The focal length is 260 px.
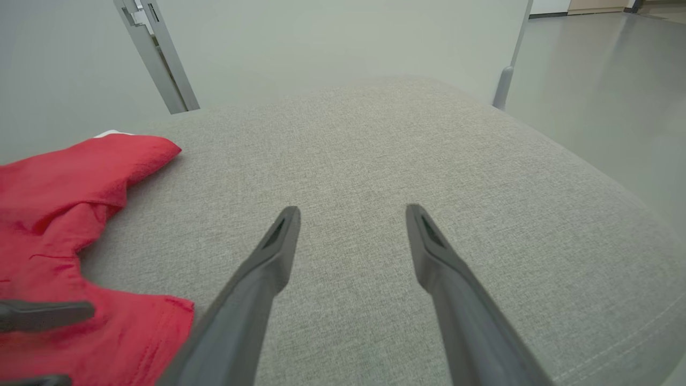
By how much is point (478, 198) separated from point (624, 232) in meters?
0.114

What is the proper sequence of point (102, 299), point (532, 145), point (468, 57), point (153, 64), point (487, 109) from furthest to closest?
1. point (468, 57)
2. point (153, 64)
3. point (487, 109)
4. point (532, 145)
5. point (102, 299)

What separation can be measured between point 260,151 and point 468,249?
22.2 cm

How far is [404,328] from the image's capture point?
0.160 metres

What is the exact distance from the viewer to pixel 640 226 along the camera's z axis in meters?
0.209

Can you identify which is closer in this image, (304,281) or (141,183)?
(304,281)

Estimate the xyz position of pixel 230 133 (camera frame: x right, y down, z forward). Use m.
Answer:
(-0.137, -0.073, 0.324)

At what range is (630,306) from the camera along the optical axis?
0.167 m

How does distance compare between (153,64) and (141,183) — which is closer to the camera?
(141,183)

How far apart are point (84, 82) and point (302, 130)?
63.6cm

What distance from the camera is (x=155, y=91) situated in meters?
0.641

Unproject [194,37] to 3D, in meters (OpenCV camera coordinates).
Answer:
(-0.342, -0.358, 0.598)

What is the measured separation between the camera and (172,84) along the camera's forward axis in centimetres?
64.7

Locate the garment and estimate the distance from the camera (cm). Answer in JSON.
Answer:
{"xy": [59, 177], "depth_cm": 21.4}

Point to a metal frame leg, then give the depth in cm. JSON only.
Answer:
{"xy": [156, 53], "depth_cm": 59.7}

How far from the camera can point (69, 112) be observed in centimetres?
61.3

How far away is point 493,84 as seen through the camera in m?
0.891

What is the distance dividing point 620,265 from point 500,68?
0.881 m

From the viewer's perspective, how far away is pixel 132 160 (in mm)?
235
